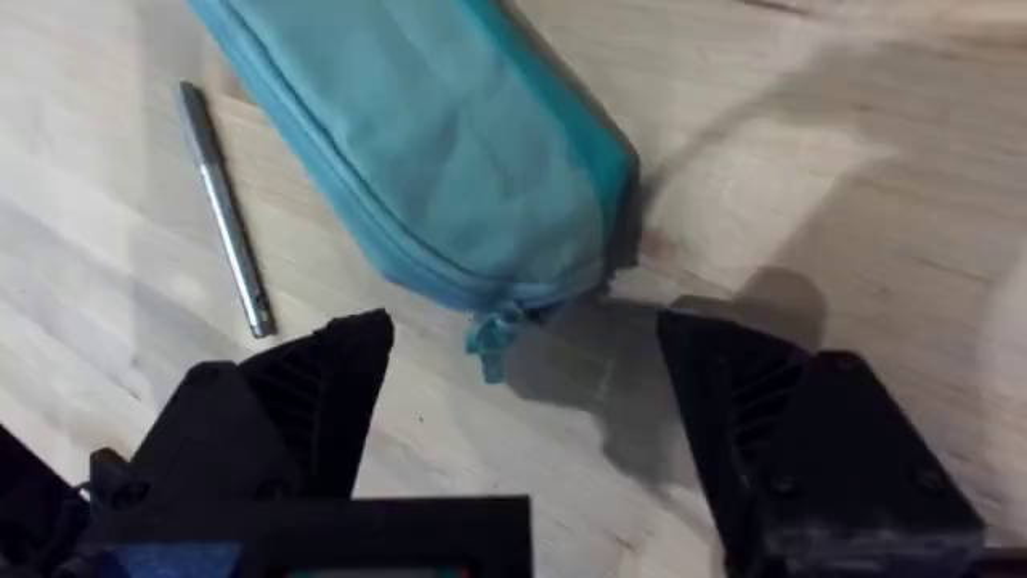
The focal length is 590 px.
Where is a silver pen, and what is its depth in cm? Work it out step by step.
Pixel: (201, 138)
Endpoints: (183, 82), (265, 335)
Size in the image = sqrt((265 - 183)^2 + (335 - 82)^2) = 266 px
Actual size: about 14.2 cm
Depth = focal length * actual size / size in the image = 590 * 14.2 / 266 = 31.5 cm
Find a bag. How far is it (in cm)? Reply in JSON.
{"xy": [466, 161], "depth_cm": 17.1}
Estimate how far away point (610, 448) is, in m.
0.243
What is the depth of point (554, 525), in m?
0.264
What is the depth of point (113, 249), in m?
0.388
